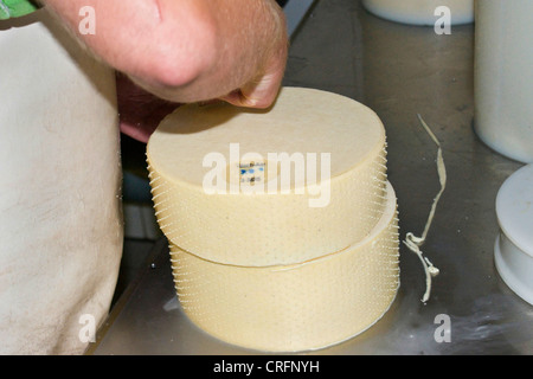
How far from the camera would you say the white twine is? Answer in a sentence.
In camera coordinates, the white twine has a depth of 107.2 centimetres.
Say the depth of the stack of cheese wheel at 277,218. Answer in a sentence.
The stack of cheese wheel at 277,218 is at a depth of 91.0 centimetres.
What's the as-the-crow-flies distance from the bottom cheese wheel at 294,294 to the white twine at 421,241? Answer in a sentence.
The white twine at 421,241 lies at a distance from the bottom cheese wheel at 294,294 of about 17.5 centimetres.
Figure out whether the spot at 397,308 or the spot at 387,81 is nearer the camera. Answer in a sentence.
Looking at the spot at 387,81 and the spot at 397,308, what sits nearer the lens is the spot at 397,308.
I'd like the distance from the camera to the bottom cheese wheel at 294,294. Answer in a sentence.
From the lens, the bottom cheese wheel at 294,294 is about 94.8 centimetres away.
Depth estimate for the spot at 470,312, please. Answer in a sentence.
The distance between the lens and the spot at 470,312 is 98.9 centimetres.
